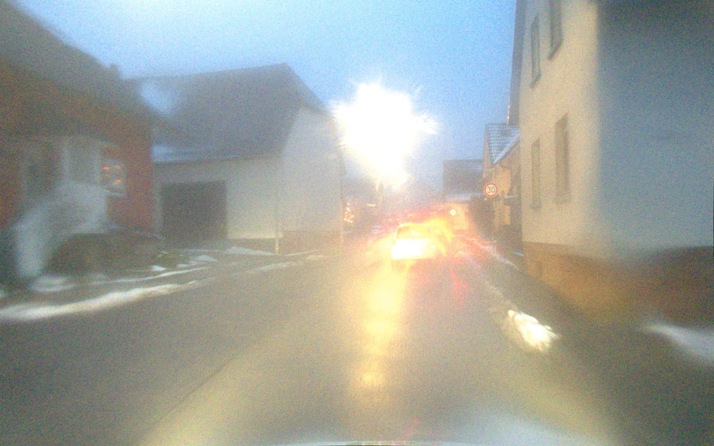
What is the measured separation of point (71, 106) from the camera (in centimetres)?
1800

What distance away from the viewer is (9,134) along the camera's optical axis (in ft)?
50.2

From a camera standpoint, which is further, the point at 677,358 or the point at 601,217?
the point at 601,217

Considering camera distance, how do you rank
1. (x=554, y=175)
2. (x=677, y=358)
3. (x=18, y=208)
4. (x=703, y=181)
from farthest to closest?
(x=18, y=208) → (x=554, y=175) → (x=703, y=181) → (x=677, y=358)

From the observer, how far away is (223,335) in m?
7.97

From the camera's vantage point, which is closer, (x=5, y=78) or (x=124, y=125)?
(x=5, y=78)

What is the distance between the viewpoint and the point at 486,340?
767 centimetres

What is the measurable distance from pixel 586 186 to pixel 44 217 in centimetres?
1116

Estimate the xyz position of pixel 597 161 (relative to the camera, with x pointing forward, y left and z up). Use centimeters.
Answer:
(863, -337, 80)

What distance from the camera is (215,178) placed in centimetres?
2892

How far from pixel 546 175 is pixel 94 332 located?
9.09 metres

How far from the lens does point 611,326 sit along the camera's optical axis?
802 centimetres

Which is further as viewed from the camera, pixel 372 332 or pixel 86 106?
pixel 86 106

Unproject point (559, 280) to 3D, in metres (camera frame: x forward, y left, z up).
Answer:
(11.78, -3.86, -1.13)

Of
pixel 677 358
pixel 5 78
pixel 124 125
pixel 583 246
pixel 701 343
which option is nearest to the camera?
pixel 677 358

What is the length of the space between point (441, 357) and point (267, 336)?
2.44 metres

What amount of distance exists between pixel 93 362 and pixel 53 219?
8.08 metres

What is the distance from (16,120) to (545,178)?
1328 cm

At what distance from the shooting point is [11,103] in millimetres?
15462

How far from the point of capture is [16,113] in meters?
15.5

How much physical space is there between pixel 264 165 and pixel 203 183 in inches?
136

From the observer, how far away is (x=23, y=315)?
30.3 ft

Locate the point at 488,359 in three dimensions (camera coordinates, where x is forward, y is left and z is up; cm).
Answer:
(679, -142, -151)
